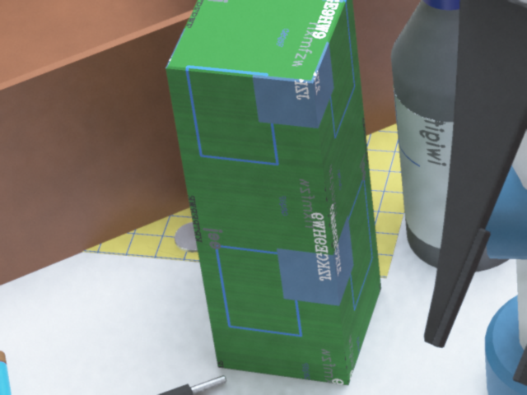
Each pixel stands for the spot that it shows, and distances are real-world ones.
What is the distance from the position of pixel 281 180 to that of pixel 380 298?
0.477 ft

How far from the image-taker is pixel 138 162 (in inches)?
46.09

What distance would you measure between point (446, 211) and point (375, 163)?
59.2cm

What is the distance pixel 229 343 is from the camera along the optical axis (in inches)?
43.52

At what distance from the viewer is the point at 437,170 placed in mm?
1107

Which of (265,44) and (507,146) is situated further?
(265,44)

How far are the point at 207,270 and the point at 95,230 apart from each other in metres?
0.127

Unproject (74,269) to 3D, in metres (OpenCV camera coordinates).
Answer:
(-0.096, 0.037, 1.182)

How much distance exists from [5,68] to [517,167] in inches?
16.45

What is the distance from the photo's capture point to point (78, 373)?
112.8cm

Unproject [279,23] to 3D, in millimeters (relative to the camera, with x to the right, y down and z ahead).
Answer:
(7, -75, 1005)

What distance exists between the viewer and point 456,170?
62.4 cm

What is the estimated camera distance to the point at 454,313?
2.045 ft

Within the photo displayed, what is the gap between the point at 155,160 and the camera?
117.5 cm

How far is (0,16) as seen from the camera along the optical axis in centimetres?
133.8

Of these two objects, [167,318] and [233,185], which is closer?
[233,185]

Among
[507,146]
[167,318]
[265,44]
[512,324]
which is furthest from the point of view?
[167,318]

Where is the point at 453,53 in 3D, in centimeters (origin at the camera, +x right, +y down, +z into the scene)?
(8.7, -6.6, 106.6)

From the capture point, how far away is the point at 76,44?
1.311 metres

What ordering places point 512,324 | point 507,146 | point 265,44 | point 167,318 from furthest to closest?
1. point 167,318
2. point 512,324
3. point 265,44
4. point 507,146

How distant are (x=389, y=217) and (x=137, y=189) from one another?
5.07 inches

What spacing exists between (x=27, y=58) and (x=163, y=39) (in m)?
0.196
